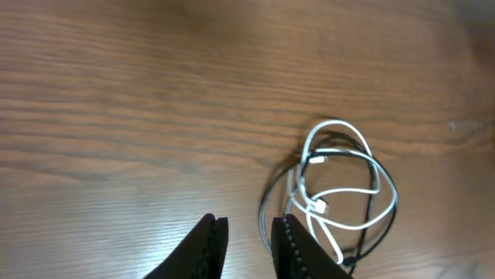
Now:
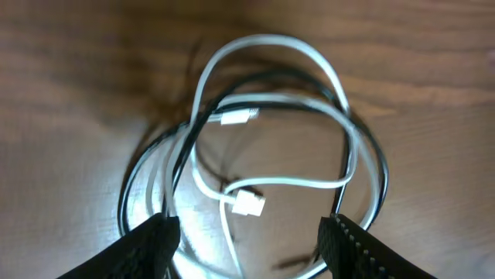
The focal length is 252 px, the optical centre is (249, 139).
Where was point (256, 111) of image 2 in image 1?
[327, 156]
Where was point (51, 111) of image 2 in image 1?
[239, 156]
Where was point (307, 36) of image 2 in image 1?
[349, 118]
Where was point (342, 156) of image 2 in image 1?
[369, 181]
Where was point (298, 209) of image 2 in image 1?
[347, 214]
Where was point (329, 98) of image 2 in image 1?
[361, 150]
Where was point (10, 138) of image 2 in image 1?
[222, 168]
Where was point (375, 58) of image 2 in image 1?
[383, 128]
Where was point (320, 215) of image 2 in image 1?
[359, 220]
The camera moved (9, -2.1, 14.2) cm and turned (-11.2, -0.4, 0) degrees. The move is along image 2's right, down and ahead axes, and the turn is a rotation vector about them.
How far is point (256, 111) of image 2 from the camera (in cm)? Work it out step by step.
In image 1: (327, 156)
Lens distortion: small
With the camera's turn undone = (327, 156) rotated by (11.2, 0.4, 0) degrees = (329, 107)
Disparity in x = 329 - 256 = 73 px
Pixels from centre = 329 - 249 = 80 px
Depth = (focal length * move right - pixels from centre * move ahead) / disparity = (252 * 9 - 80 * 14.2) / 73 = (2268 - 1136) / 73 = 1132 / 73 = 15.5 cm
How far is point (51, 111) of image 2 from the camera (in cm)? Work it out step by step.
In image 1: (239, 156)
Lens distortion: small
With the camera's turn undone = (239, 156) rotated by (11.2, 0.4, 0) degrees = (241, 107)
Disparity in x = 241 - 51 = 190 px
Pixels from centre = 241 - 249 = -8 px
Depth = (focal length * move right - pixels from centre * move ahead) / disparity = (252 * 9 - (-8) * 14.2) / 190 = (2268 - (-113.6)) / 190 = 2381.6 / 190 = 12.5 cm
